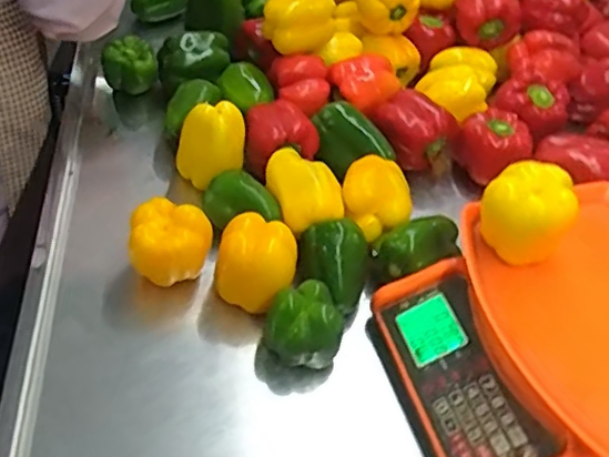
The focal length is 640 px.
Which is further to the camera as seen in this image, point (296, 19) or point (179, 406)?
point (296, 19)

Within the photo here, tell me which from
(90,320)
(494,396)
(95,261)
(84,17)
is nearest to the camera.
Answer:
(494,396)

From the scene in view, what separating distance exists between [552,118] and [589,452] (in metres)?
0.47

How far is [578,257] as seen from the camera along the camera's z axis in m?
0.66

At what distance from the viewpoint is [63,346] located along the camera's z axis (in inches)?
25.64

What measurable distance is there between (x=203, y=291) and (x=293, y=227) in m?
0.12

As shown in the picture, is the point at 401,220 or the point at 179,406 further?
the point at 401,220

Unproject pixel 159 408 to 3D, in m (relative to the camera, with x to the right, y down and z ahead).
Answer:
(-0.140, 0.172, 0.618)

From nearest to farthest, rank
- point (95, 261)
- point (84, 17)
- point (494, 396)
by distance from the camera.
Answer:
point (494, 396) → point (84, 17) → point (95, 261)

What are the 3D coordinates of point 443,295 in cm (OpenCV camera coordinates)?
(14.0, 6.7, 67.6)

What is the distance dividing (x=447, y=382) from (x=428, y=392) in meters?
0.02

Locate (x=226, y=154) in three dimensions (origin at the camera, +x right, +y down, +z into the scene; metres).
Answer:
(-0.097, -0.092, 0.786)

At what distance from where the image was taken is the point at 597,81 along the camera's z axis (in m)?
0.97

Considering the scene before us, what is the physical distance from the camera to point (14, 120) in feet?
2.83

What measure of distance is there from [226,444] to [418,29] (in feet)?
2.19

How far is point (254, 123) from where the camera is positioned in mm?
799

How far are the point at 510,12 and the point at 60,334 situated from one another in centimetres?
74.6

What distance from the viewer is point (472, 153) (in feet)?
2.82

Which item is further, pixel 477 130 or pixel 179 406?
pixel 477 130

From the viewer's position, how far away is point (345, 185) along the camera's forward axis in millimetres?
757

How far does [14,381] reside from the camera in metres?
0.58

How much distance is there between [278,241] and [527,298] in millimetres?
245

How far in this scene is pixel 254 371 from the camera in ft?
2.25
